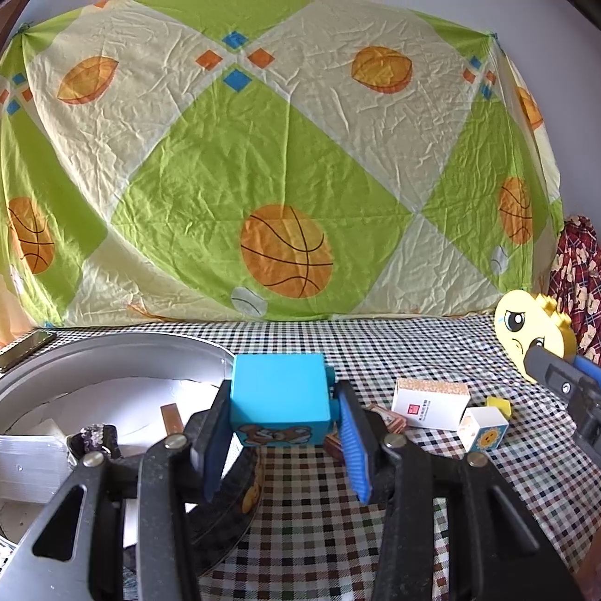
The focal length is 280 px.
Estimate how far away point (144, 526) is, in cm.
4.3
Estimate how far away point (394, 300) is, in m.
0.518
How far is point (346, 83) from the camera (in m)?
0.366
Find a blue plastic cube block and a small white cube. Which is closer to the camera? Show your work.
Blue plastic cube block: at (279, 393), depth ≈ 10.6 cm
Small white cube: at (481, 431), depth ≈ 19.0 cm
Comparison: 10.6 < 19.0
Answer: blue plastic cube block
